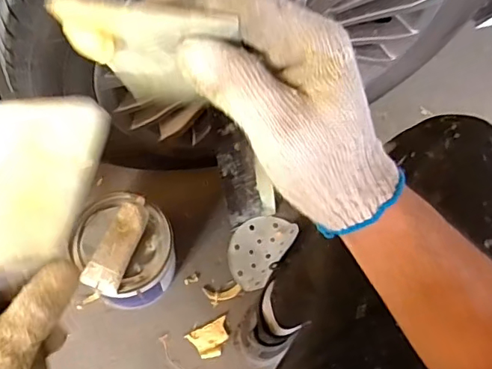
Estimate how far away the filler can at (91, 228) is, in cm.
82.1
